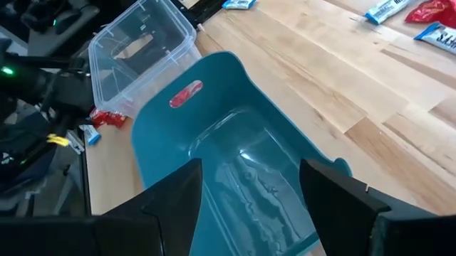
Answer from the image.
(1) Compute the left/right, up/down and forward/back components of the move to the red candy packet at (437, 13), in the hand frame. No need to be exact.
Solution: 287 millimeters to the right, 94 millimeters up and 276 millimeters forward
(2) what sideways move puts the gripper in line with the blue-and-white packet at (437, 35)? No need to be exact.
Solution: 276 millimeters to the right
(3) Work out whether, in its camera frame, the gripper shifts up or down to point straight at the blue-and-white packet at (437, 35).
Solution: Up
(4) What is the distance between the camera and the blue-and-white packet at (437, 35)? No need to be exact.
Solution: Approx. 322 millimeters
